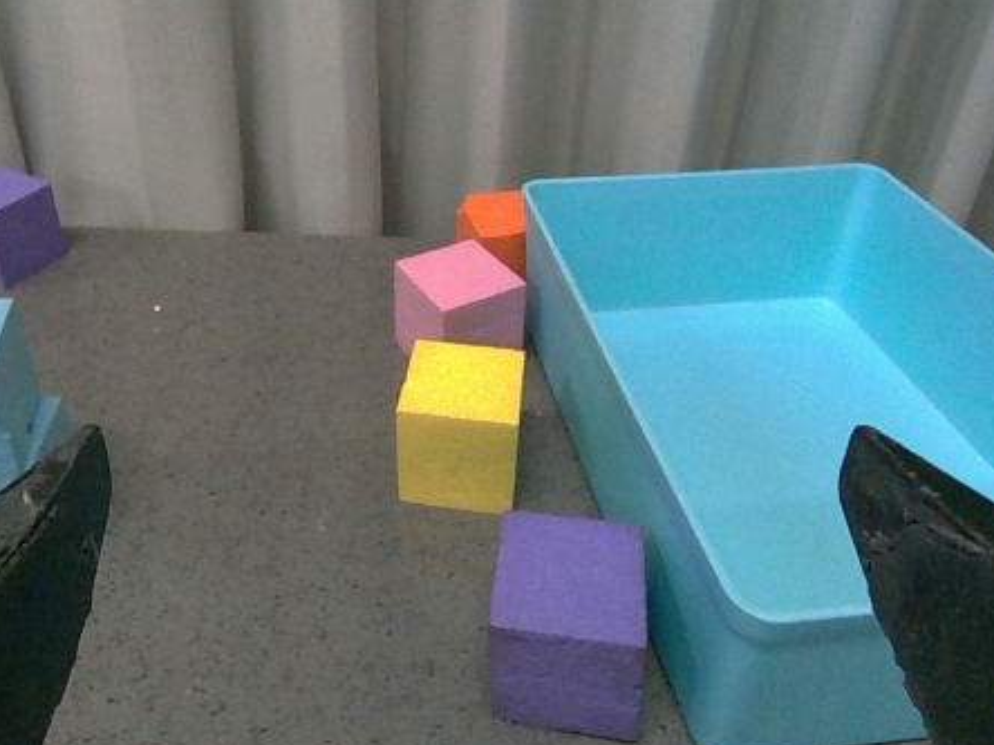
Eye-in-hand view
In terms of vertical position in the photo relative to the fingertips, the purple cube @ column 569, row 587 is further down.
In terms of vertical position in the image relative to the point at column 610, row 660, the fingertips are further up.
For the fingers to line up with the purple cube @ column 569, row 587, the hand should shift 6.4cm right.
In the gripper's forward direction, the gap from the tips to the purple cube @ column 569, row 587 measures 16.0cm.
